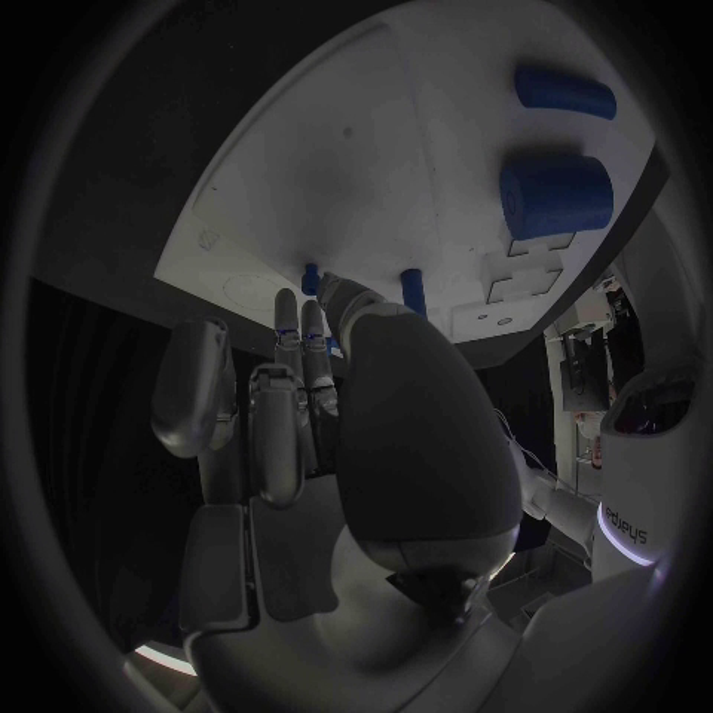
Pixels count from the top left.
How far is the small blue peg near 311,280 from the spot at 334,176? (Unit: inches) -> 2.3 inches
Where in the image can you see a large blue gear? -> I can't see the large blue gear here.
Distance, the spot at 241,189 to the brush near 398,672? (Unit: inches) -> I can't spot any brush.
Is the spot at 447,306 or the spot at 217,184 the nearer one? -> the spot at 217,184
